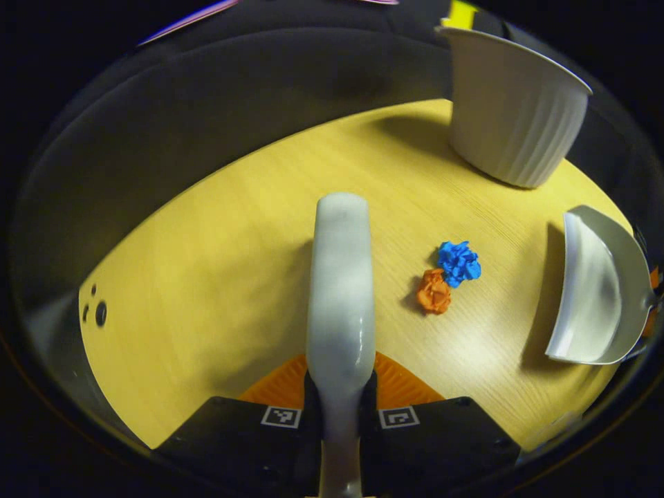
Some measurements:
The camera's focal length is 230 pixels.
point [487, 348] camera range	13 cm.
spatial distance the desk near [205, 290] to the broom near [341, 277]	17 cm.
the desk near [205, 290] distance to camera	20 cm.
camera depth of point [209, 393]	14 cm.
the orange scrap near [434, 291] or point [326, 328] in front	Point [326, 328].
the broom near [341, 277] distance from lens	12 cm.
